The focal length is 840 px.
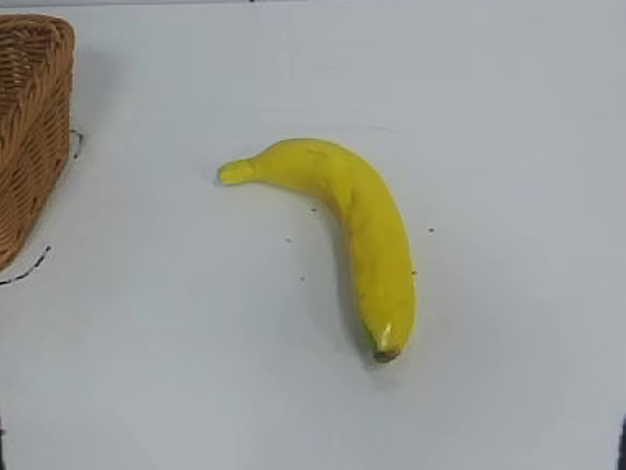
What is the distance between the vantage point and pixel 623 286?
448 millimetres

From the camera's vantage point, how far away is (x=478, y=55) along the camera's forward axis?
0.60 meters

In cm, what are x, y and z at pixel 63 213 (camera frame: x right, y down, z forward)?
(-15.2, -1.3, 51.7)

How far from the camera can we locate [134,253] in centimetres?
48.9

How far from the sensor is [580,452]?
38.2 centimetres

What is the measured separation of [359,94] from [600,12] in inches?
7.89

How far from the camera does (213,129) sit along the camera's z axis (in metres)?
0.56

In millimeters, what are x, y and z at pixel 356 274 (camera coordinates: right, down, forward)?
(23, 21, 444)

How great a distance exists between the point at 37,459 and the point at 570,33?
459 millimetres

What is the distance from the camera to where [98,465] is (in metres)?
0.39

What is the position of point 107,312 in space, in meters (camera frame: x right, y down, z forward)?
(-0.111, 0.042, 0.458)

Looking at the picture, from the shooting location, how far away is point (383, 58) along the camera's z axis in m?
0.61

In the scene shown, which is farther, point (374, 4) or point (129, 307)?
point (374, 4)

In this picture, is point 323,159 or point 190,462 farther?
point 323,159

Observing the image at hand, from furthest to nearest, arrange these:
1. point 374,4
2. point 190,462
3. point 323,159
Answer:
point 374,4
point 323,159
point 190,462

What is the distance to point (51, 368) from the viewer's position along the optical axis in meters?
0.43

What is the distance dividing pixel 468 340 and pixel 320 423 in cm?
8.8

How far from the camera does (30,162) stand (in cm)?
46.8

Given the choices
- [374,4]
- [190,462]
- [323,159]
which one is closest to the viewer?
[190,462]

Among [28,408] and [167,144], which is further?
[167,144]

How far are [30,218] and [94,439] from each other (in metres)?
0.15

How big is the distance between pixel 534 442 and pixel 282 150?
22.9 cm

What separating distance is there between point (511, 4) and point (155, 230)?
1.092 feet
